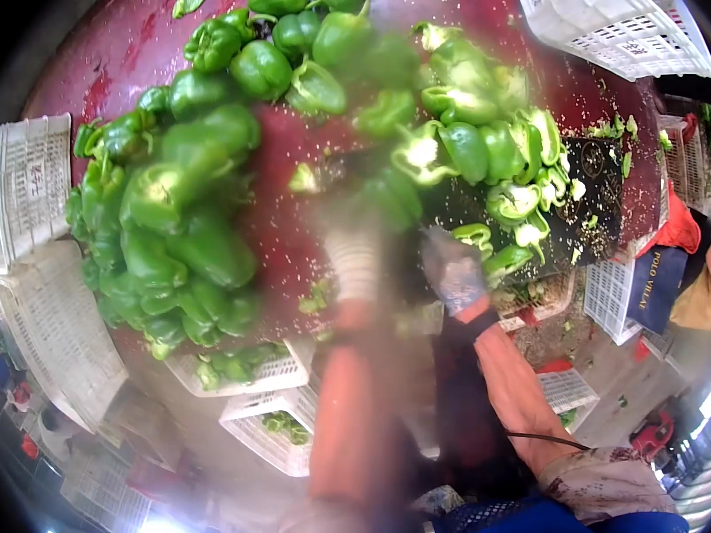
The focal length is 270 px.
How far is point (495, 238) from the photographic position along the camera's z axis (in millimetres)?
453

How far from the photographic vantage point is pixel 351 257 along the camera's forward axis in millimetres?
326

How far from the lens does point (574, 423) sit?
101.2cm

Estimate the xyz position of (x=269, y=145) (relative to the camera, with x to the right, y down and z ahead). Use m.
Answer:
(-0.142, -0.199, 0.401)

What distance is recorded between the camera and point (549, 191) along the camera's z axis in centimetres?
37.6

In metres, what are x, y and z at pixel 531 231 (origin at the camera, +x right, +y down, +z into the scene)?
(0.297, -0.062, 0.393)

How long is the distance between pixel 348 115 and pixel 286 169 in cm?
13.1

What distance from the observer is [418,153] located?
35.1cm

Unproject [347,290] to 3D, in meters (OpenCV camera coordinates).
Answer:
(-0.009, 0.029, 0.329)

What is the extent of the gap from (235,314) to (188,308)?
99 millimetres

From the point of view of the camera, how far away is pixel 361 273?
12.84 inches

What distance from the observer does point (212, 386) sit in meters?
0.692

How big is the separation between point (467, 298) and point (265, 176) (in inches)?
14.19

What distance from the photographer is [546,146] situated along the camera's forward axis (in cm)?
33.4

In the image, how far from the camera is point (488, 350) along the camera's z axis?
308mm
